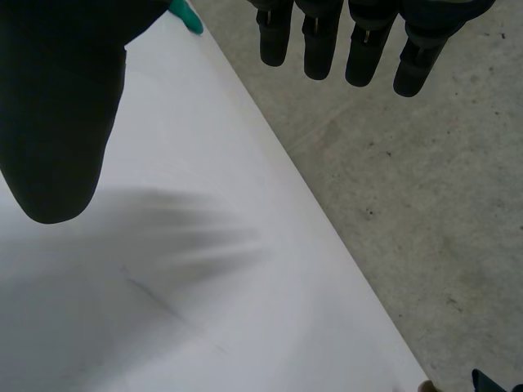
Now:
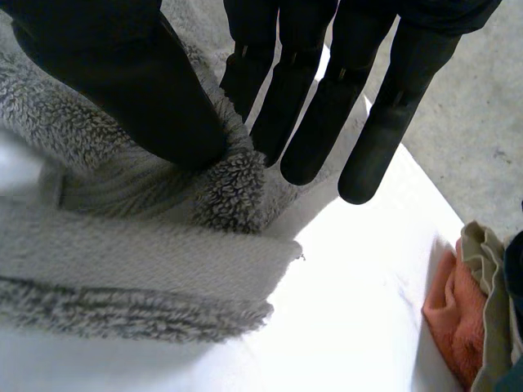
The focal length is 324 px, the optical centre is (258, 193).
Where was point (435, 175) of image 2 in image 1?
[393, 312]
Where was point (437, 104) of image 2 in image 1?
[396, 246]
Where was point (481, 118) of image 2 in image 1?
[435, 265]
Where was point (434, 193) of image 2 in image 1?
[393, 332]
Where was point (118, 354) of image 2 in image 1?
out of view
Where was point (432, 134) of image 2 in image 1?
[392, 272]
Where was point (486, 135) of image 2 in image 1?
[439, 281]
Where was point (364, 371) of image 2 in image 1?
out of view
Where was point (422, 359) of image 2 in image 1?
out of view
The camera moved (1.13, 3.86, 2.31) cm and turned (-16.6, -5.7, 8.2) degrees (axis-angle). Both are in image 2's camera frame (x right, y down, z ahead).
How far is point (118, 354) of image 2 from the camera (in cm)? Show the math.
In image 1: out of view, so can't triangulate
Depth by eye ≈ 10.6 cm
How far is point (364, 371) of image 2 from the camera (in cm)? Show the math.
In image 1: out of view, so can't triangulate
Depth by eye ≈ 18.1 cm
